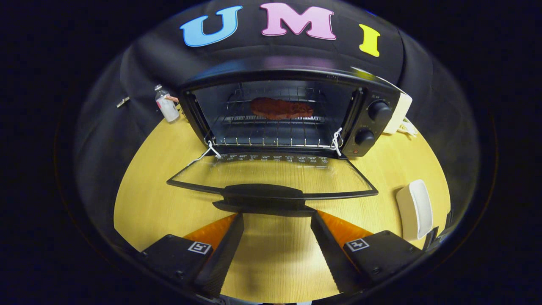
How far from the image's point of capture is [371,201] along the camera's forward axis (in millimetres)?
203

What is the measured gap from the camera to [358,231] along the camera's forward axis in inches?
3.38

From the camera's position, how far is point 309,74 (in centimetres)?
13.7

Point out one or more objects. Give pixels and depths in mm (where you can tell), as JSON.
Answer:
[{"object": "white dish", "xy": [417, 207]}, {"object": "pale wooden table", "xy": [161, 199], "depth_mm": 229}, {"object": "toaster oven door", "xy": [271, 178], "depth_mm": 251}, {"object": "small bottle", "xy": [166, 103], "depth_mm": 360}, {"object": "reddish-brown food", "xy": [281, 108]}]

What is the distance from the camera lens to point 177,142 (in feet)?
1.156

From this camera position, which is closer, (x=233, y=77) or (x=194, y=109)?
(x=233, y=77)

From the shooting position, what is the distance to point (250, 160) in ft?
0.912

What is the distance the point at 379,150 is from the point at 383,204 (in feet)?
0.542

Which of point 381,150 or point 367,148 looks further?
point 381,150

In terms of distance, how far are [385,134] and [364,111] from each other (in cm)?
25.2

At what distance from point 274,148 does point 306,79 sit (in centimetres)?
15.4

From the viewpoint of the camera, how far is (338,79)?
135 millimetres

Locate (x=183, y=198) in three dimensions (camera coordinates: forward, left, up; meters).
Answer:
(0.232, 0.192, -0.097)

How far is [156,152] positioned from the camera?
0.338 m

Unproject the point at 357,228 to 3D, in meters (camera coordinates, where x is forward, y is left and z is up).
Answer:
(0.090, -0.072, -0.071)

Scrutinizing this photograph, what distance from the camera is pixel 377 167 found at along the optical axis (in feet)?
0.822

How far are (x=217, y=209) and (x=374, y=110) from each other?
1.047ft

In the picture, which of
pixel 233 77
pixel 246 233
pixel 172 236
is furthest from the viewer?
pixel 246 233
